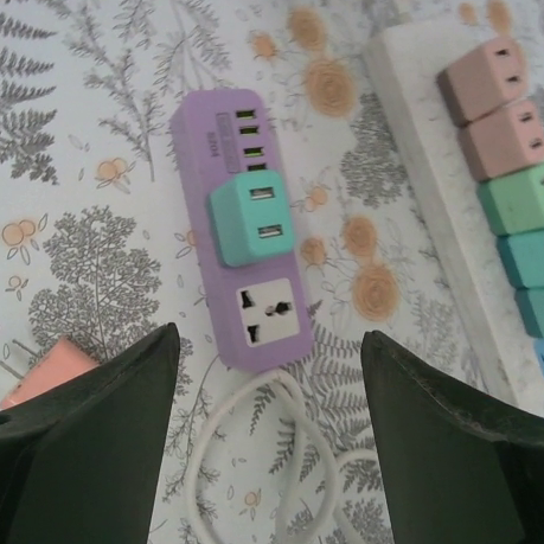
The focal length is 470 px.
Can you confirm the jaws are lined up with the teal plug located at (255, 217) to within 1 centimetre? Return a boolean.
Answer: false
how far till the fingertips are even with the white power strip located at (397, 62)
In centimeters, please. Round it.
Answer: 23 centimetres
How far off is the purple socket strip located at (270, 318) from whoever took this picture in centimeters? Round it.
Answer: 26 centimetres
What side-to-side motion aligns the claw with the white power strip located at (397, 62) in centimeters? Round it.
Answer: 8 centimetres to the right
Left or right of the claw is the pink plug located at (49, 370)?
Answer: left
